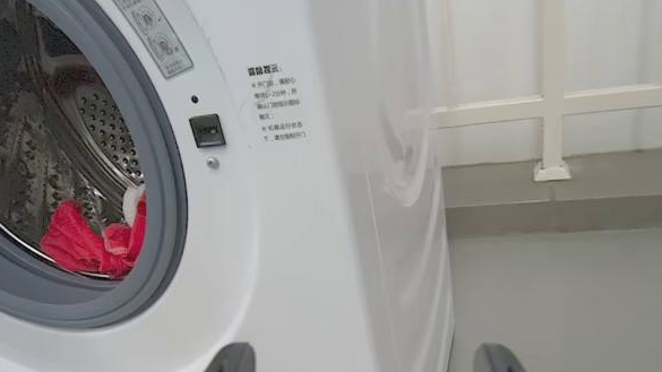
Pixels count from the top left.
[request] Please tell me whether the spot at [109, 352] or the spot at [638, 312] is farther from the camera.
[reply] The spot at [638, 312].
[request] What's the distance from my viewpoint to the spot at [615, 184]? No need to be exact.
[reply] Looks like 105 cm.
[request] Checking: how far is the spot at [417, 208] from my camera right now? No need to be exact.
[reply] Maybe 57 cm.
